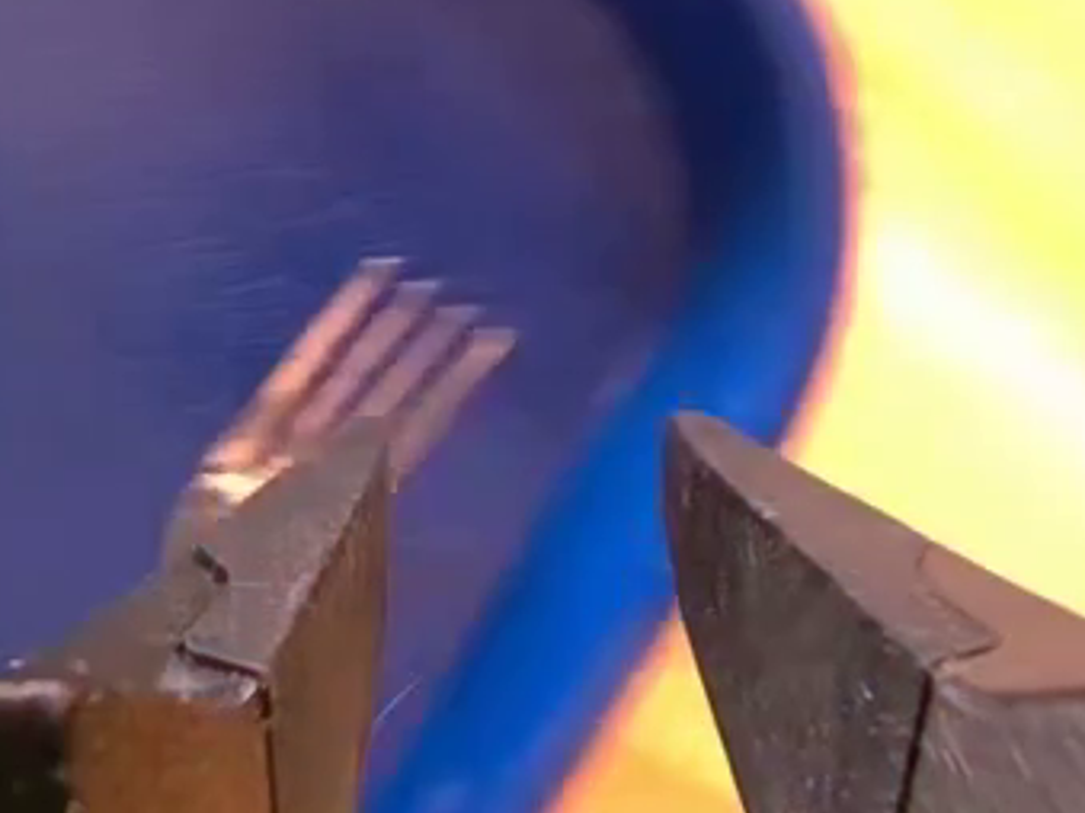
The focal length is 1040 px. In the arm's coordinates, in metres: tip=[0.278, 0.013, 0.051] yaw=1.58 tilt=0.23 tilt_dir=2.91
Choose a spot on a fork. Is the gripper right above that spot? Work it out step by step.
Fork: pixel (392, 360)
Spot straight below the gripper: (483, 339)
Gap right in the image ~ -0.015 m
Gap up in the image ~ -0.004 m
Image right, in the arm's axes = (cos(yaw), sin(yaw)) = (cos(1.58), sin(1.58)) = (-0.009, 1.000)
Image up, in the arm's axes = (-sin(yaw), cos(yaw)) = (-1.000, -0.009)
Move = gap right * image right + gap up * image up = -0.015 * (-0.009, 1.000) + (-0.004) * (-1.000, -0.009) = (0.004, -0.015) m
Target = tip + move = (0.278, 0.013) + (0.004, -0.015) = (0.282, -0.002) m
Distance to move = sqrt(0.004**2 + (-0.015)**2) = 0.016 m
Lined up (within 0.02 m)? 0.016 < 0.02, so yes
